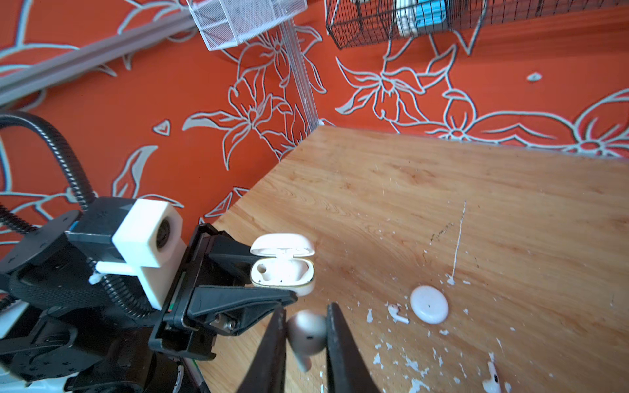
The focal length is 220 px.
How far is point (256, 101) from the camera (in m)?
0.720
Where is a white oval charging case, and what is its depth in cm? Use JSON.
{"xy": [285, 271], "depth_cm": 17.6}
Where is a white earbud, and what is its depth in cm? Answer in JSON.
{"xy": [306, 324], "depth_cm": 8.4}
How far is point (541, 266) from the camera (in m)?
0.330
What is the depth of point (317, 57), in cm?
73.8
